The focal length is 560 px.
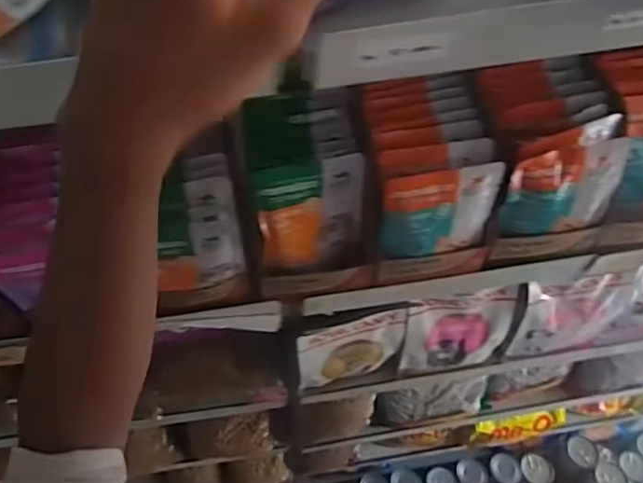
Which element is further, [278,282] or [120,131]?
[278,282]

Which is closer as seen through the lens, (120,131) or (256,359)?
(120,131)

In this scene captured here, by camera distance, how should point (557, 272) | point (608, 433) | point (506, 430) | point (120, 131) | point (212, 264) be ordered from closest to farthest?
point (120, 131), point (212, 264), point (557, 272), point (506, 430), point (608, 433)

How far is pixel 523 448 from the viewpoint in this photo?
4.783ft

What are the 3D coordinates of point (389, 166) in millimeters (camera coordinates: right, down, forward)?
(53, -61, 460)

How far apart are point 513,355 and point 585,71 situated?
0.428 meters

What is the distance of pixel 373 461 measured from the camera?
140.3 centimetres

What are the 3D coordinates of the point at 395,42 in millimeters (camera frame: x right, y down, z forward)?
(37, -101, 290)

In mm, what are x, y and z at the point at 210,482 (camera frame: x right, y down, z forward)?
(-239, 509, 1190)

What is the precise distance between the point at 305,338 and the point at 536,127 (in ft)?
1.120

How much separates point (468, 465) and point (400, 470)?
0.540 feet

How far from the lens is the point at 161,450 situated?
0.954 m

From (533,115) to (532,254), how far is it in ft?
0.436

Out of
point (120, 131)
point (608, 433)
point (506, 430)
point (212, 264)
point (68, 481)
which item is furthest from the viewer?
point (608, 433)

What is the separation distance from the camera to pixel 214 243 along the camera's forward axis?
1.398ft

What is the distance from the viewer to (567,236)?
54.1 centimetres

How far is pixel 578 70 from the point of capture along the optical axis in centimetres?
52.3

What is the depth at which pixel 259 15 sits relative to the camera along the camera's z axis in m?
0.205

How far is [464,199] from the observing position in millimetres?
469

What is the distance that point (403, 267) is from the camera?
51.7 cm

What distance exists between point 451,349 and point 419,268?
0.277 m

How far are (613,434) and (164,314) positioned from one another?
1417mm

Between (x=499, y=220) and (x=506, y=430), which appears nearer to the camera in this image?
(x=499, y=220)
